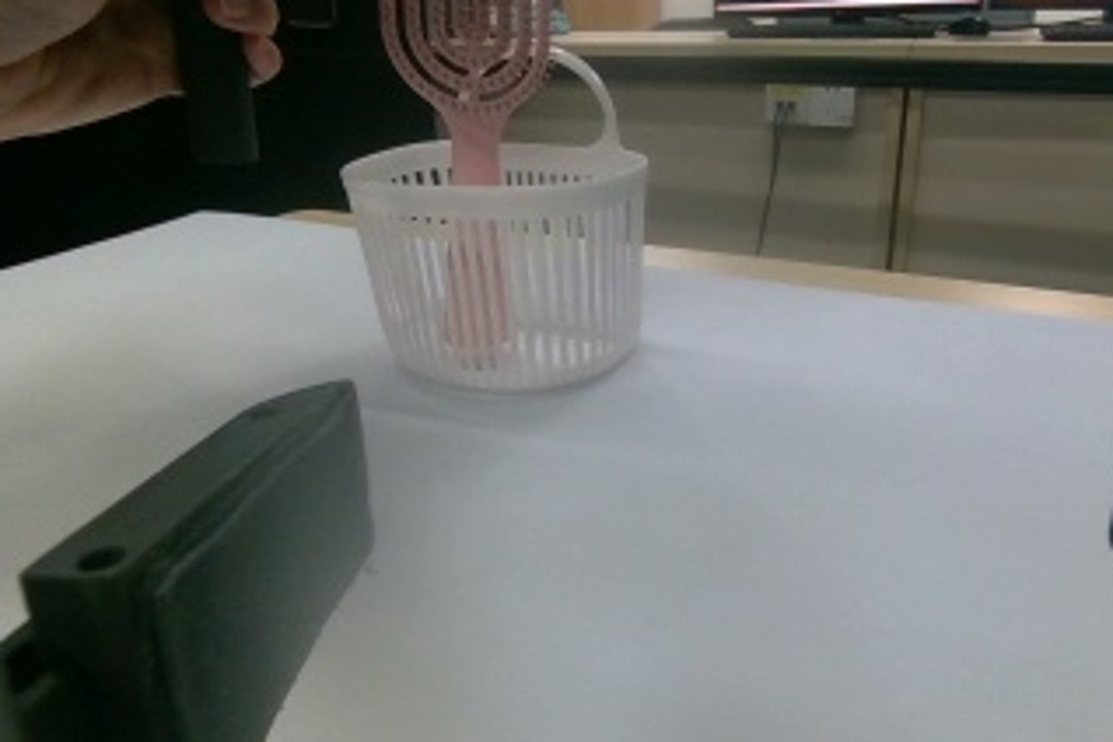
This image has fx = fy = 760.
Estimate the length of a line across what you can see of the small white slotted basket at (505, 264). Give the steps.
Actual span ≈ 13.7 cm
Edges: (383, 320), (646, 173)
Span in pixels = √((646 − 383)² + (320 − 173)²) = 301 px
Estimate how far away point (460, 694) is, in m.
0.197
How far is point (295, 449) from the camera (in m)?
0.074
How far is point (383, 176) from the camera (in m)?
0.374
